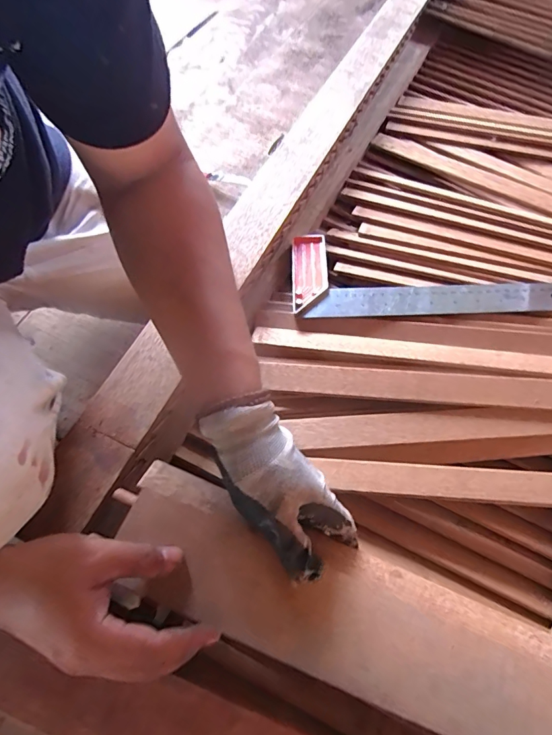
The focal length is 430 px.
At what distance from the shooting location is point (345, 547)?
1.144ft

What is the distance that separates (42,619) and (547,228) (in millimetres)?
627

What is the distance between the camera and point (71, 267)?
43.5cm

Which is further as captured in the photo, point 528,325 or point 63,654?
point 528,325

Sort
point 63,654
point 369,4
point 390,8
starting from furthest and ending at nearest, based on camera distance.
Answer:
point 369,4 > point 390,8 > point 63,654

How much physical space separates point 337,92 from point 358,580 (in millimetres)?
636

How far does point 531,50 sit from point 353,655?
3.202ft

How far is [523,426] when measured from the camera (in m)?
0.390

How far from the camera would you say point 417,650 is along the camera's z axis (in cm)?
30.5

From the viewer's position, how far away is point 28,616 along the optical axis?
0.892 ft

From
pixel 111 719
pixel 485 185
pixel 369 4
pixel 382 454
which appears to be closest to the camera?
pixel 111 719

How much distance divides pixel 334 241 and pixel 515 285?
22.1 centimetres

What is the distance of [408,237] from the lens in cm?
53.2

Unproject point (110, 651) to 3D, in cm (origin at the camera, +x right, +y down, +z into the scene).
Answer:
(-10.3, 17.9, 27.1)

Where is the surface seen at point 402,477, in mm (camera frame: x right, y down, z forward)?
(119, 103, 390)

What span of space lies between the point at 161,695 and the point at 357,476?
229 mm

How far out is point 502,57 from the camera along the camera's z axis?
750mm

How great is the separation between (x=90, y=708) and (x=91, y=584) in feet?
0.368

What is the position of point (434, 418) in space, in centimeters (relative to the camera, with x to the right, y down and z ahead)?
(15.5, 5.0, 40.4)

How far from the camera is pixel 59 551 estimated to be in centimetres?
29.2

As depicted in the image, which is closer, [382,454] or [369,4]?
[382,454]

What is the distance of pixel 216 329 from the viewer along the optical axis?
31.8 cm

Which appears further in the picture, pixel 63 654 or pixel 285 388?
pixel 285 388
